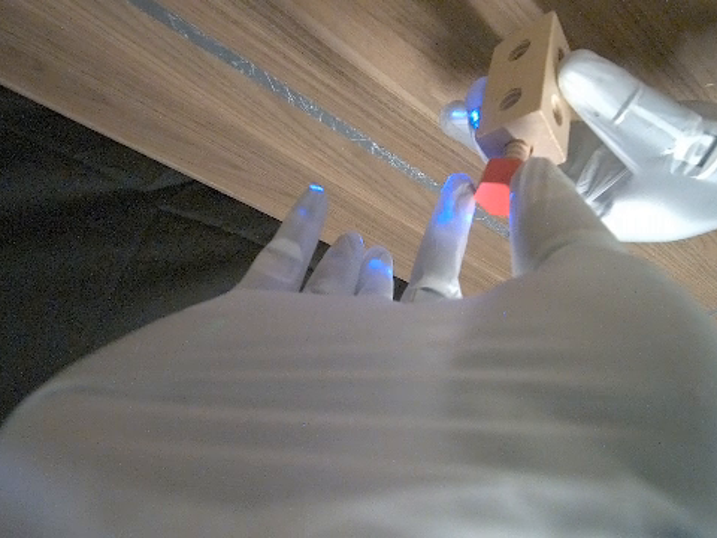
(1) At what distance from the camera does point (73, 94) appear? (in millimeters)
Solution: 442 millimetres
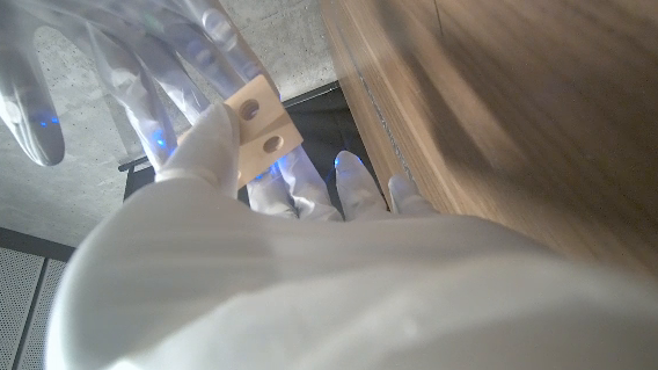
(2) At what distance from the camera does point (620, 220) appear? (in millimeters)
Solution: 91 millimetres
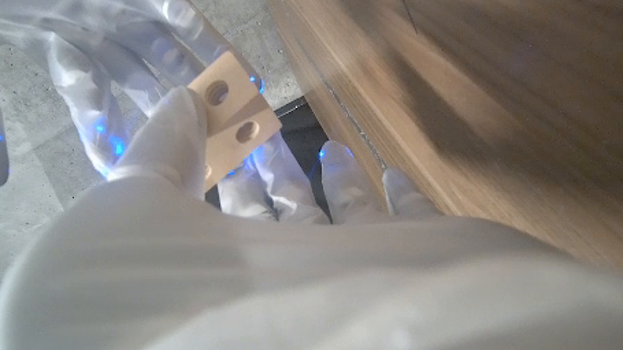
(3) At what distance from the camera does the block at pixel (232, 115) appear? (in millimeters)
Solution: 139 millimetres
